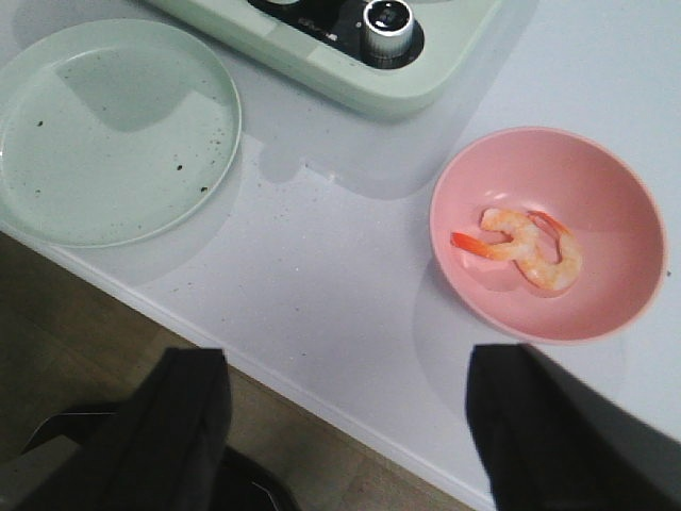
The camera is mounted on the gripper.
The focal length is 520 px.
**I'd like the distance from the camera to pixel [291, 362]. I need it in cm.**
33.1 cm

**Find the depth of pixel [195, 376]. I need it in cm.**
9.8 cm

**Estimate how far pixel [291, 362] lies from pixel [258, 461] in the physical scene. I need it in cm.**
79.1 cm

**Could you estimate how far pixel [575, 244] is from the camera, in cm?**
34.8 cm

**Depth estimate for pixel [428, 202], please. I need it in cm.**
37.3 cm

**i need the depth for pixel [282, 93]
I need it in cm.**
40.2 cm

